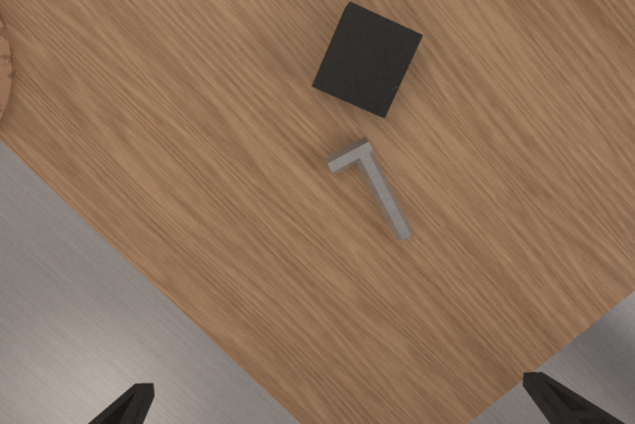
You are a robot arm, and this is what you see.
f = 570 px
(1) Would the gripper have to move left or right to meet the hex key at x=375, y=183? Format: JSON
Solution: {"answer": "right"}
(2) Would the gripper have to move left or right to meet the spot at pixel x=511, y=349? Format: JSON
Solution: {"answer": "right"}
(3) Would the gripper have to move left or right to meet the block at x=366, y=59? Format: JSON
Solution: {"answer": "right"}
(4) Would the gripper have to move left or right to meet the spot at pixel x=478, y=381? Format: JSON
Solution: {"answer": "right"}
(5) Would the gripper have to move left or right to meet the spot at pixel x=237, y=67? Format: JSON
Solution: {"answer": "left"}
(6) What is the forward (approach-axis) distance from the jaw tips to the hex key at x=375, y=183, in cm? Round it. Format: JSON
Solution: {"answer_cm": 10}
